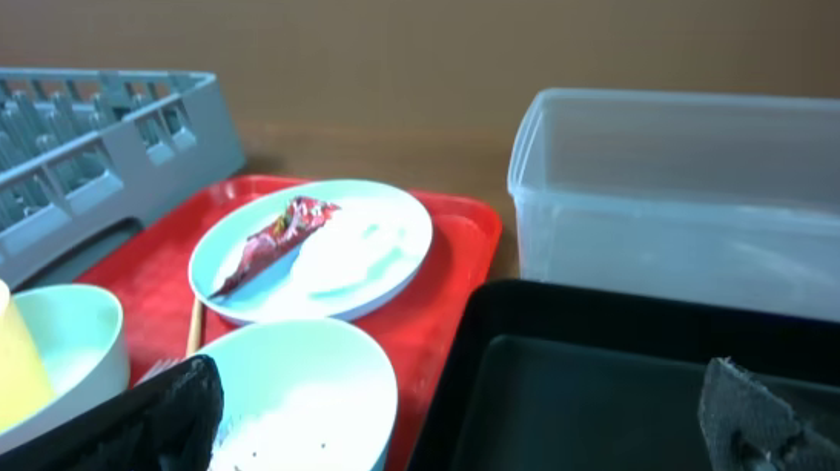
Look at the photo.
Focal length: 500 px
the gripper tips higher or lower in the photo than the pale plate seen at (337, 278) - lower
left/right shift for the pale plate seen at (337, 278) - left: 9.3 cm
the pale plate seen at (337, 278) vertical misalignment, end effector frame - down: 13.6 cm
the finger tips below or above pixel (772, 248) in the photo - below
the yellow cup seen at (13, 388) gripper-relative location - left: 21.6 cm, down: 11.1 cm, forward: 10.5 cm
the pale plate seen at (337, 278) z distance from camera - 37.0 cm
